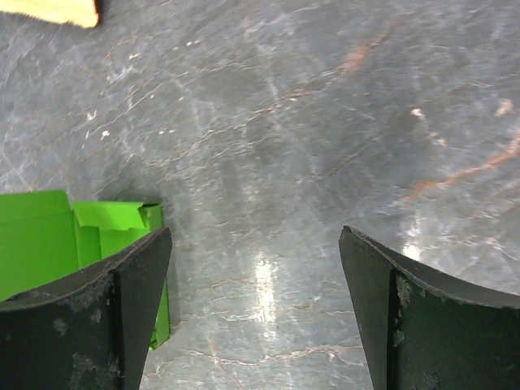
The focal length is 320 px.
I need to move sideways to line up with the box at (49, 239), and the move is 6.8 in to the left.
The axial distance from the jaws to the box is 2.4 in.
